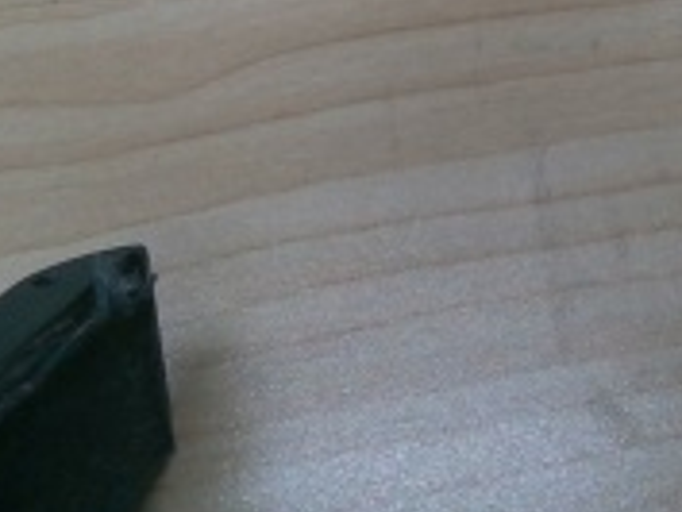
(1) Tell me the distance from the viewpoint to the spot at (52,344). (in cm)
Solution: 7.7 centimeters.
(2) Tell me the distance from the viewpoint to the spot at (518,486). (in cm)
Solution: 10.1 centimeters.
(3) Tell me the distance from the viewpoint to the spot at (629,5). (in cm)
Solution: 12.2 centimeters.
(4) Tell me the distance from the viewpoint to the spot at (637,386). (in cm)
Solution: 10.3 centimeters.
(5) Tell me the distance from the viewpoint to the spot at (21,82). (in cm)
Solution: 13.0 centimeters.
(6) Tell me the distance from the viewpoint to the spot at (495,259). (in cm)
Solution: 11.2 centimeters.
